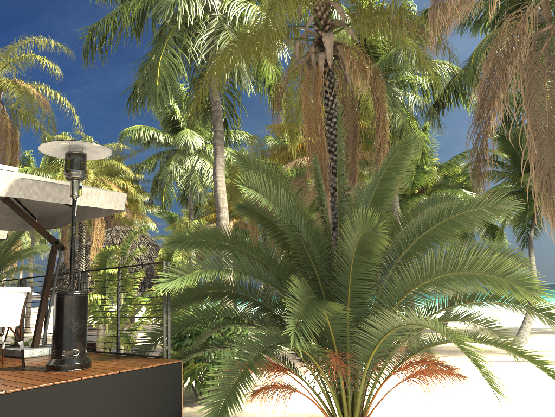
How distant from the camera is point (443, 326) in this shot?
169 inches

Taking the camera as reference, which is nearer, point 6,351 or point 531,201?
point 6,351

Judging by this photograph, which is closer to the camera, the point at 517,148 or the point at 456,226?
the point at 456,226

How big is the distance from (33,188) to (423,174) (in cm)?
2130

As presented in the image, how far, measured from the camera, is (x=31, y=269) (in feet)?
62.0

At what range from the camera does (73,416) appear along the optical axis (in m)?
3.87

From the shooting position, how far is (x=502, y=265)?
186 inches

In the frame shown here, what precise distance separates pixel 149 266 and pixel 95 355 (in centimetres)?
1811

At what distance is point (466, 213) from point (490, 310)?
5017cm

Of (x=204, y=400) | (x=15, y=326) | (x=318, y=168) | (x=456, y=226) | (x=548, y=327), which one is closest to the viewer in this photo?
(x=204, y=400)

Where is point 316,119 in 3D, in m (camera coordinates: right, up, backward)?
(0.68, 1.41, -8.44)

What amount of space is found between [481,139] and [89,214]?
543 cm

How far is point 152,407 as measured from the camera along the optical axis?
444cm

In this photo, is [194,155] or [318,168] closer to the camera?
[318,168]

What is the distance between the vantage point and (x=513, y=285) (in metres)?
4.61

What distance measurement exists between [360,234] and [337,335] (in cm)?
146

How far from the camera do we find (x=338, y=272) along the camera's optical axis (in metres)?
6.43

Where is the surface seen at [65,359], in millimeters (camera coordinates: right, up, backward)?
(-1943, -1461, -4400)

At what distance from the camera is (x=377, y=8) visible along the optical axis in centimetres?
876

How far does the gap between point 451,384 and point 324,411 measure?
8239mm

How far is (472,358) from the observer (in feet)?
13.4

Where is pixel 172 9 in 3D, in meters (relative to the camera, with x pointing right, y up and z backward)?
(-2.59, 4.66, -11.82)

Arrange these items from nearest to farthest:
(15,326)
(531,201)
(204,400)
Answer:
(204,400), (15,326), (531,201)
